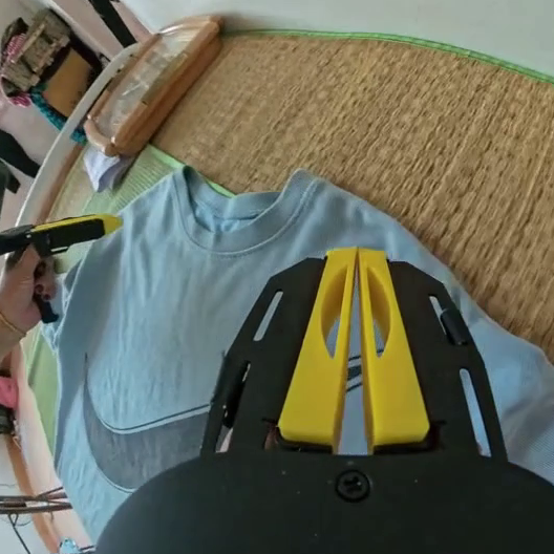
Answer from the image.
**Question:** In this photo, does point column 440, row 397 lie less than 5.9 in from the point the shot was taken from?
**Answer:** yes

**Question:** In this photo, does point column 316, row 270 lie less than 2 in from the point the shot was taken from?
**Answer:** no

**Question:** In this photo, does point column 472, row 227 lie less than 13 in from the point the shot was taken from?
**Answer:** yes

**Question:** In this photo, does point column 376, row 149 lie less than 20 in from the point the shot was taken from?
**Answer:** yes

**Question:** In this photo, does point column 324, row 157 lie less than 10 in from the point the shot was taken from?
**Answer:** no

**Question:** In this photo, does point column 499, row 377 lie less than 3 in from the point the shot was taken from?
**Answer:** no

